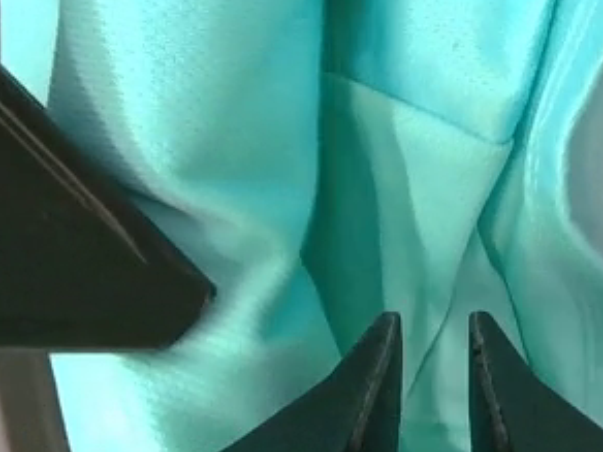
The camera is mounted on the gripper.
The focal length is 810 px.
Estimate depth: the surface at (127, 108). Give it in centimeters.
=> approximately 12.3 cm
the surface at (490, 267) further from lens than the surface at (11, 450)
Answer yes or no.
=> no
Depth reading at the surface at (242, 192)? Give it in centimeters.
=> approximately 13.5 cm
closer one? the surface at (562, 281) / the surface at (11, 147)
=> the surface at (11, 147)
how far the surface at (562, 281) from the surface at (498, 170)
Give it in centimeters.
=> approximately 2.3 cm
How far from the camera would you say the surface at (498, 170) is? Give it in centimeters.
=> approximately 14.5 cm
